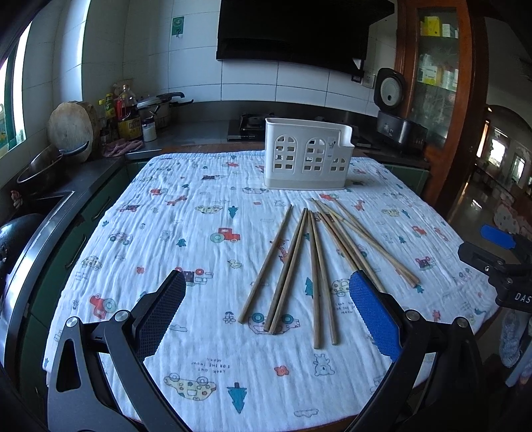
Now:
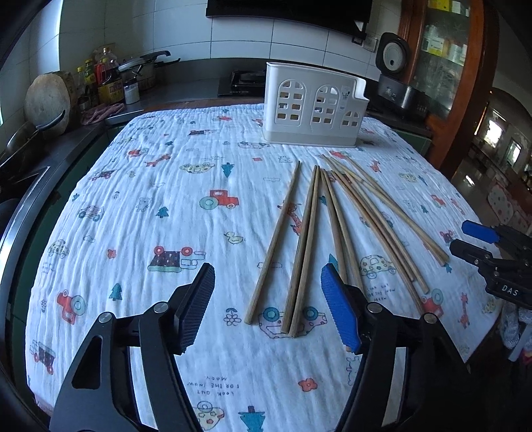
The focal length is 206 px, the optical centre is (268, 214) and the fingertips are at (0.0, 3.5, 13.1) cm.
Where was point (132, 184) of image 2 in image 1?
[155, 219]
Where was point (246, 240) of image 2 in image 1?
[244, 266]
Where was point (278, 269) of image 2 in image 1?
[265, 286]
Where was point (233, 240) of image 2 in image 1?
[234, 265]
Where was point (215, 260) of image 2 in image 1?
[220, 278]
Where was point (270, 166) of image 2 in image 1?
[267, 209]
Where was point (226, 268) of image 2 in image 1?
[227, 284]
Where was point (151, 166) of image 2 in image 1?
[171, 205]
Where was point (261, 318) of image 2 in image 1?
[250, 320]
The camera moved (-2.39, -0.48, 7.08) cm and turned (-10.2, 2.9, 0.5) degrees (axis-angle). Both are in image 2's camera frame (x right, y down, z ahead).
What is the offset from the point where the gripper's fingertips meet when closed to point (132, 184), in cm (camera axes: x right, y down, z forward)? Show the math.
In image 1: (155, 219)
Lens distortion: too large to triangulate
Depth by eye ≈ 24.3 cm
Right of the camera ≈ -19.4 cm
Down from the camera ≈ -4.3 cm
Offset = (right, down, depth) - fingertips = (-19.4, -4.3, 24.3) - (0.0, 3.5, 13.1) = (-19.4, -7.8, 11.2) cm
Between the fingers? no
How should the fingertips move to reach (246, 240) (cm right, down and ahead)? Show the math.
In image 1: (244, 266)
Lens distortion: small
Corrected for the turn = (244, 266) rotated by (10.2, -2.9, -0.5) degrees = (234, 229)
Parallax in x = 234 - 246 = -12 px
Pixels from centre = 234 - 268 = -34 px
Depth = (focal length × move right - pixels from centre × move ahead) / parallax = (206 × (-2.39) - (-34) × 7.08) / (-12) = (-492.34 - (-240.72)) / (-12) = -251.62 / (-12) = 21.0 cm
Right of the camera = (x - centre x) × depth / focal length = (246 - 268) × 21.0 / 206 = -2.2 cm
Down from the camera = (y - centre y) × depth / focal length = (240 - 214) × 21.0 / 206 = 2.7 cm
Offset = (right, down, depth) - fingertips = (-2.2, 2.7, 21.0) - (0.0, 3.5, 13.1) = (-2.2, -0.8, 7.9) cm
Between the fingers? no
